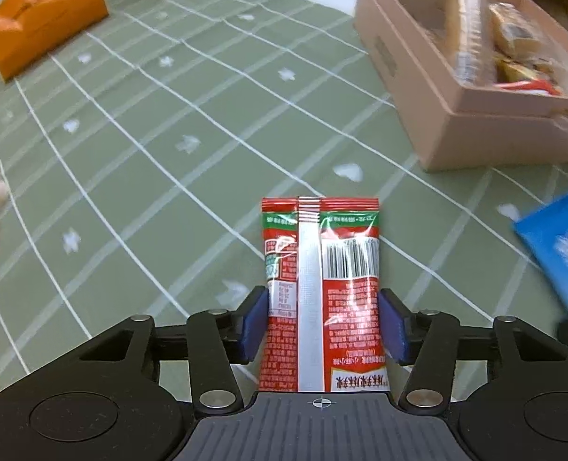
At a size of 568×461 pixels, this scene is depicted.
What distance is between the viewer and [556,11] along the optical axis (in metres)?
0.403

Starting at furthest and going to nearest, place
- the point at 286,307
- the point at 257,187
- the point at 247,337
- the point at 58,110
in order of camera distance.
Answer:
the point at 58,110 > the point at 257,187 > the point at 286,307 > the point at 247,337

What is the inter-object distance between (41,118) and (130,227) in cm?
16.5

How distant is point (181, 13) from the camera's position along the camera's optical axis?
0.316 m

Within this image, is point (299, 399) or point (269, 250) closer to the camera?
point (299, 399)

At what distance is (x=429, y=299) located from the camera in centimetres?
16.8

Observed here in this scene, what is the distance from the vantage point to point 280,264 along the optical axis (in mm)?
161

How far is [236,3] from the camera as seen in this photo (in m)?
0.323

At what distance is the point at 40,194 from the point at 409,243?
0.245 m

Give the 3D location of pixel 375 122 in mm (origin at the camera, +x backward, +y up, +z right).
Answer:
(-229, 74, 62)

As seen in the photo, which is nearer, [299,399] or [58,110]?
[299,399]

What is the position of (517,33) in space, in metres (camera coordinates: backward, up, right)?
(-0.215, 0.168, 0.195)

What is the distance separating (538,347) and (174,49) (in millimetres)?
332

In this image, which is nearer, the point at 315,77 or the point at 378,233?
the point at 378,233

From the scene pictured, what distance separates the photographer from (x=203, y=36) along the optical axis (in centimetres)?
28.9

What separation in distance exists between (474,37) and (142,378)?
0.278 metres

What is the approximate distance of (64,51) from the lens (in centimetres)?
29.6

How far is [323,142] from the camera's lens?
0.220m

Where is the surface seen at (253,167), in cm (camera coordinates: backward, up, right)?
(-21.2, 3.8, -1.9)

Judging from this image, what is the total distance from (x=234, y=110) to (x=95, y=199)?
0.114 m

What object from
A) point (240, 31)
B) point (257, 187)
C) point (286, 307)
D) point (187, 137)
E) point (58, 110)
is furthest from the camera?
point (240, 31)

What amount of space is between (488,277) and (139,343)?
17.6 centimetres

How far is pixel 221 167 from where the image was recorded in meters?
0.212
